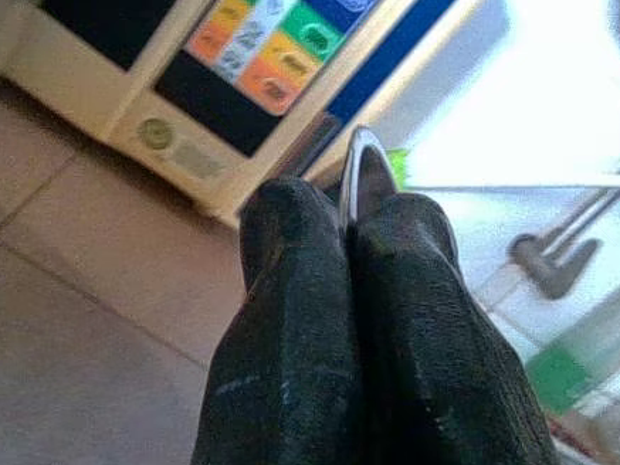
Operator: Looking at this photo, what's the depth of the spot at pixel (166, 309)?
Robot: 11.9 inches
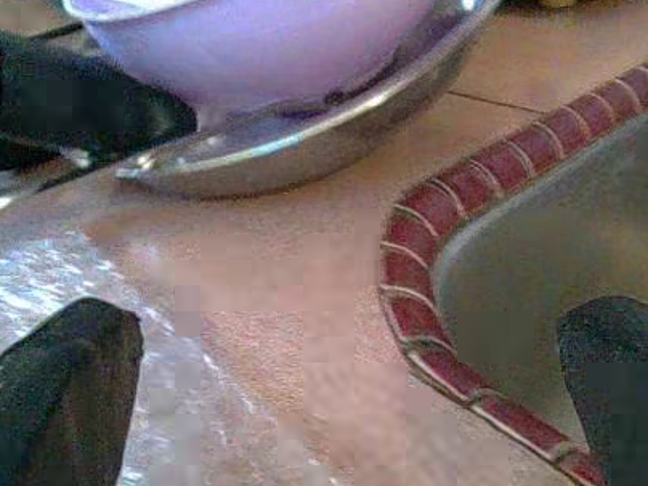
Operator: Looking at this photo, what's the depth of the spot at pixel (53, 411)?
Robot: 2.5 inches
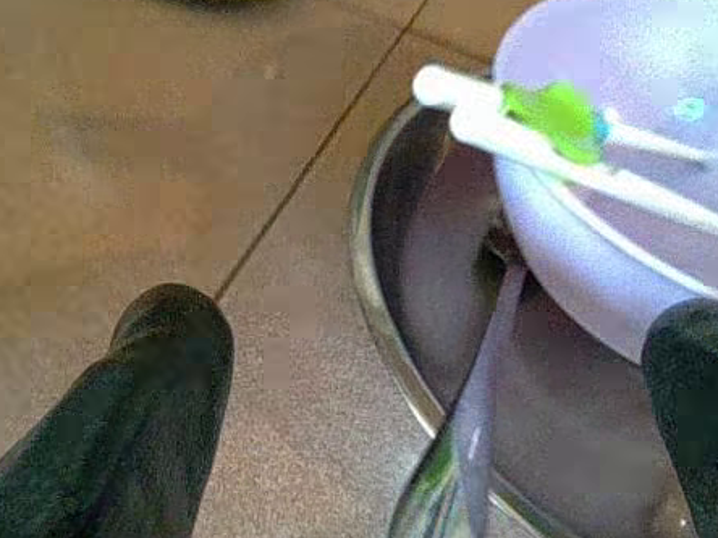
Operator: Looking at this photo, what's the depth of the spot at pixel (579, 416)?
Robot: 6.9 inches
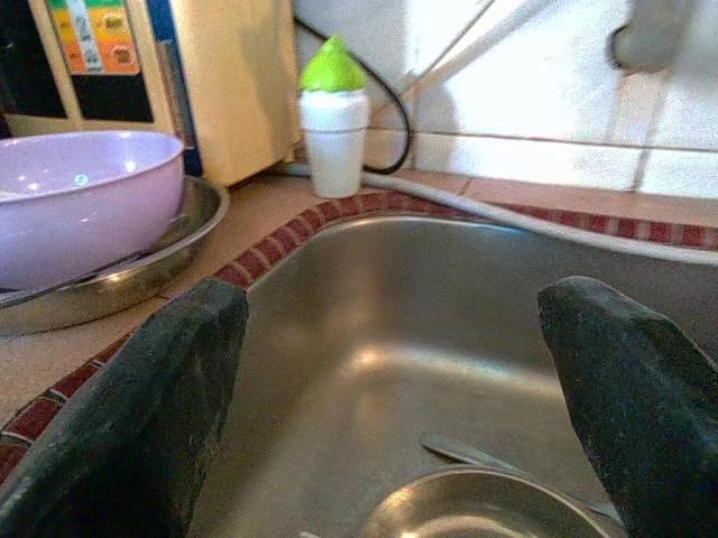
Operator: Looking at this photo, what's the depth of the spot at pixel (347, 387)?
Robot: 14.4 inches
